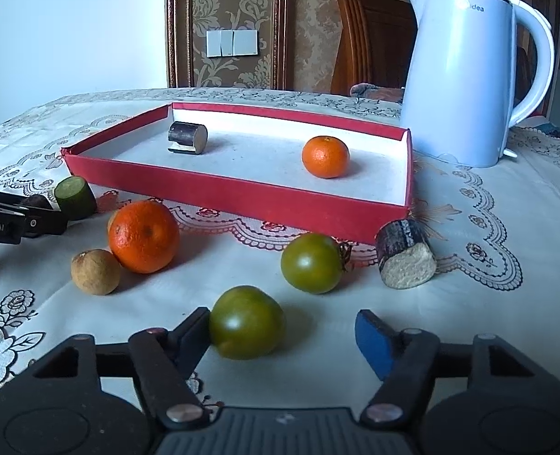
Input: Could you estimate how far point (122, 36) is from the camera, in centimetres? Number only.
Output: 86.2
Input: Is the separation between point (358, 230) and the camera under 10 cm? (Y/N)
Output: N.
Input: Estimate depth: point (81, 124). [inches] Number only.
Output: 19.5
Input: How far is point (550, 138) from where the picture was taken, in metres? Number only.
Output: 0.571
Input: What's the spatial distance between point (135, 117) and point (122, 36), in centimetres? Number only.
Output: 73.5
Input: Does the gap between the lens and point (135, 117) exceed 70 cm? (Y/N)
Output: N.
